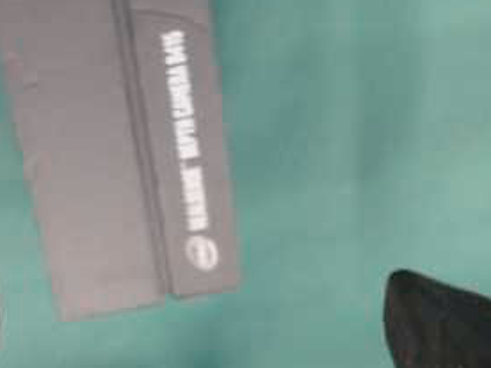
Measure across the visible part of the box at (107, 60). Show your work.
Actual size ≈ 5.3 cm
Edges: (5, 81), (213, 40)
Size in the image = √((213 - 5)² + (81 - 40)²) = 212 px
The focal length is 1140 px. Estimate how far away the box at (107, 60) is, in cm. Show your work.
Depth = focal length · actual size / size in the image = 1140 · 5.3 / 212 = 28.5 cm
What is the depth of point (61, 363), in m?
0.442
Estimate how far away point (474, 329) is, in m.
0.133
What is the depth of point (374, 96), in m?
0.405
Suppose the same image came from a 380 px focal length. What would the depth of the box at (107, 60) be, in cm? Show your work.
Depth = focal length · actual size / size in the image = 380 · 5.3 / 212 = 9.5 cm
